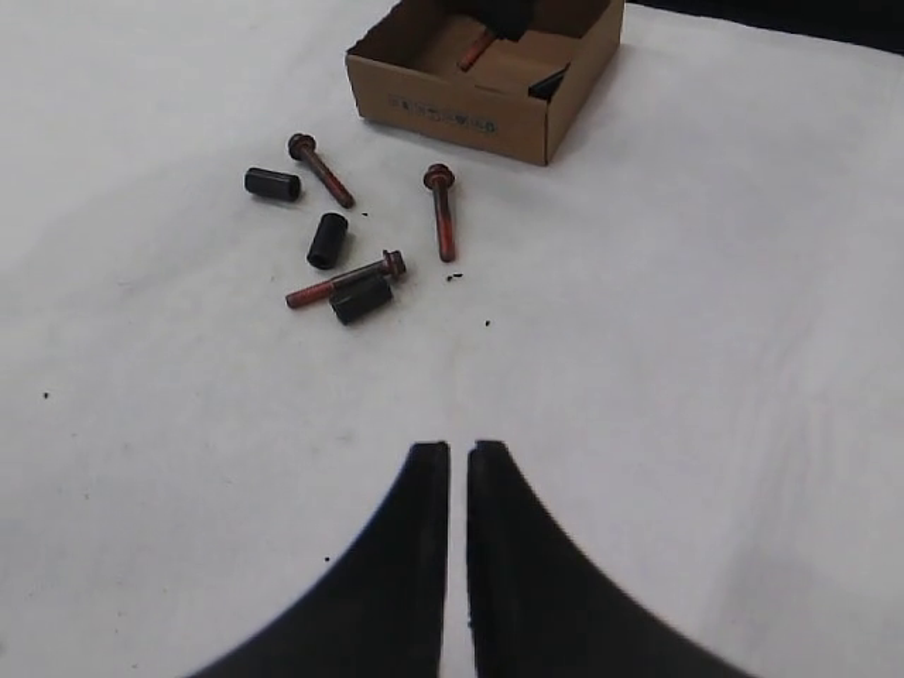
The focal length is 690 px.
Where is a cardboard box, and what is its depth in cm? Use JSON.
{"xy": [410, 85], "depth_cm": 45.5}
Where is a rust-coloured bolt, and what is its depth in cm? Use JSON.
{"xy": [302, 147], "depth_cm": 47.3}
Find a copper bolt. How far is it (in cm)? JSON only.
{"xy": [462, 64], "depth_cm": 52.1}
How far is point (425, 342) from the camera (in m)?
0.38
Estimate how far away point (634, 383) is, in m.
0.35
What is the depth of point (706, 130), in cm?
45.7
